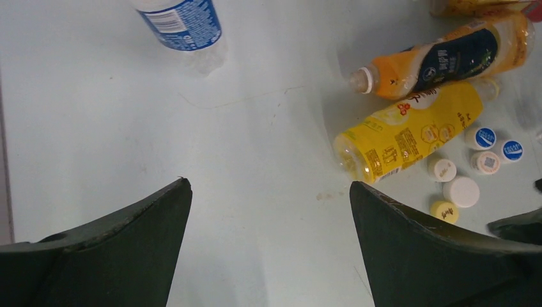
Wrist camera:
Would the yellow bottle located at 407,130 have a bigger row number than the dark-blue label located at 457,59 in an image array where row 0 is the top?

yes

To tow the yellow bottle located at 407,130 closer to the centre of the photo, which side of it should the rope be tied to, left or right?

left

